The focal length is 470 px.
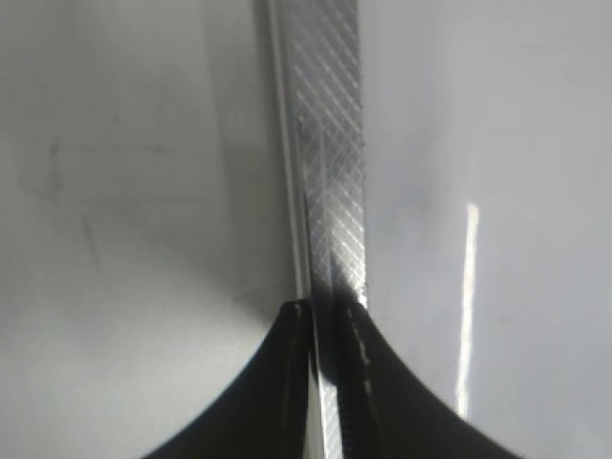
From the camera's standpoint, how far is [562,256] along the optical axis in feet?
0.449

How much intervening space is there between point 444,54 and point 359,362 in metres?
0.069

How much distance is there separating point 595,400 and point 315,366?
0.111 meters

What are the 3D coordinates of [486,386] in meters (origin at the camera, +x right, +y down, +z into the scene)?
(0.055, 0.053, 0.145)

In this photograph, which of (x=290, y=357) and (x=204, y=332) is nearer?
(x=290, y=357)

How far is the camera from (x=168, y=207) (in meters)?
0.105

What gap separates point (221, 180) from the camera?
0.105 metres

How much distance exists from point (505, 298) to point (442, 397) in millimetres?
36

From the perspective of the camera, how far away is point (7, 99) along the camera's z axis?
0.090m

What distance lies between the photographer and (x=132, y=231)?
10.5cm

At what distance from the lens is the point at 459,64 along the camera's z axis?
10.8 centimetres

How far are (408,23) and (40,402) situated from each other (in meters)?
0.120

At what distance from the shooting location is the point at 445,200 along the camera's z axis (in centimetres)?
11.8

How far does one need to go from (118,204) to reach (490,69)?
9.0 centimetres

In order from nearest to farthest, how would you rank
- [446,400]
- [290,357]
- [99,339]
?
[290,357] < [99,339] < [446,400]

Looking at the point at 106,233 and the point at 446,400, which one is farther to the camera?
the point at 446,400

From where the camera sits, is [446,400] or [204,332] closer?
[204,332]

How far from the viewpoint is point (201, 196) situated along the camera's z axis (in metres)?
0.106

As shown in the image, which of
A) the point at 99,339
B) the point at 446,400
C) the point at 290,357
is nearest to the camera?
the point at 290,357

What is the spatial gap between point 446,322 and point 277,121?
0.074m

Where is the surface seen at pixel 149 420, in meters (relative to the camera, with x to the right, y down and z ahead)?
(-0.040, 0.053, 0.122)

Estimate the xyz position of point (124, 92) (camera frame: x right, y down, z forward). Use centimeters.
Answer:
(-3.6, -2.4, 9.5)

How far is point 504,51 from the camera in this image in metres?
0.111
